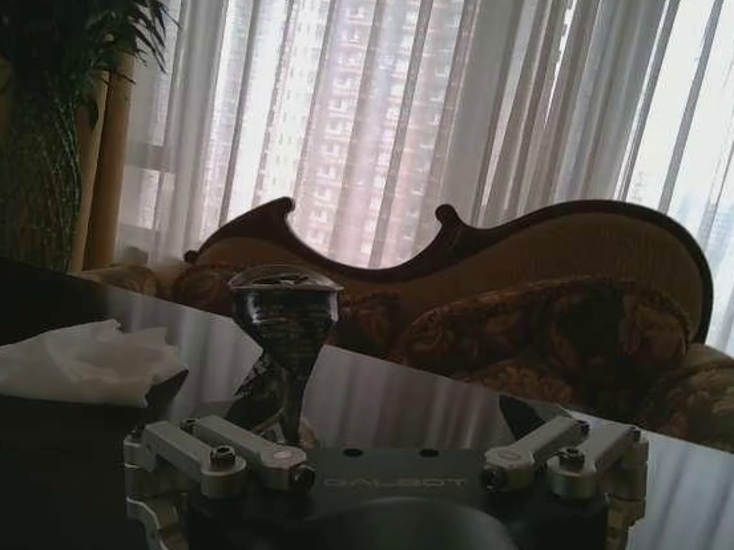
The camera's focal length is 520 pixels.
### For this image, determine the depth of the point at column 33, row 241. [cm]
about 188.6 centimeters

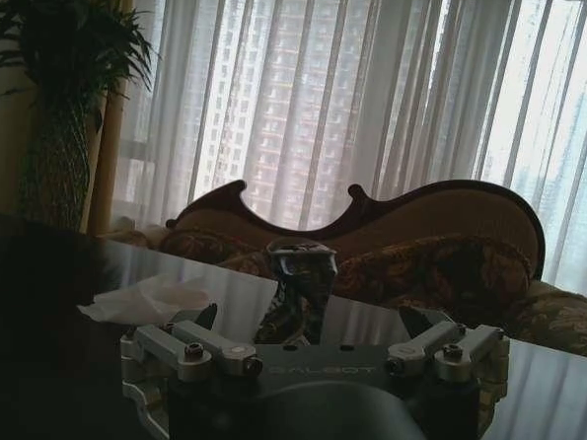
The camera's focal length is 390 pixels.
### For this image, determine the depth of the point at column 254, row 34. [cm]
about 231.4 centimeters

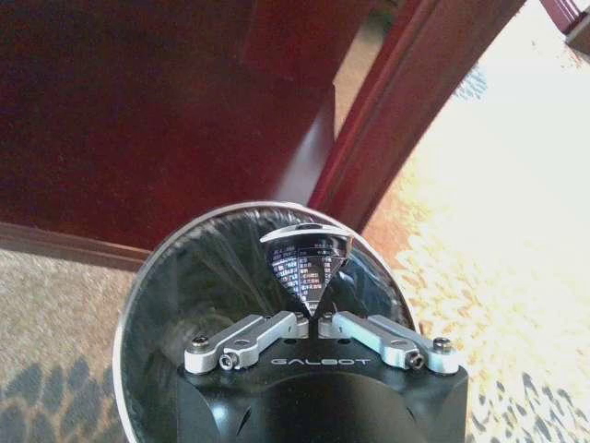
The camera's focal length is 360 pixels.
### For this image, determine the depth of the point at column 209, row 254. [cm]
about 30.6 centimeters

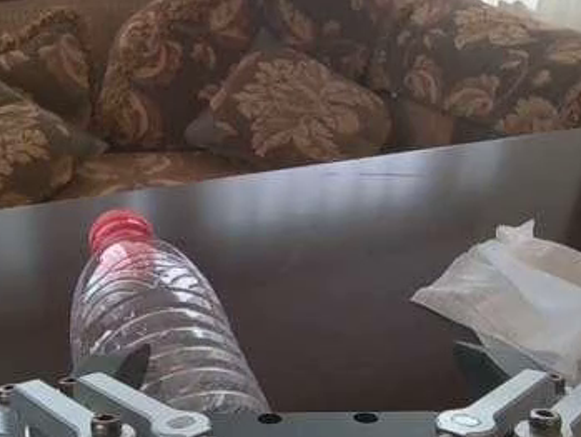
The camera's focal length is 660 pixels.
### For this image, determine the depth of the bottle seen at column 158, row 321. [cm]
about 23.3 centimeters

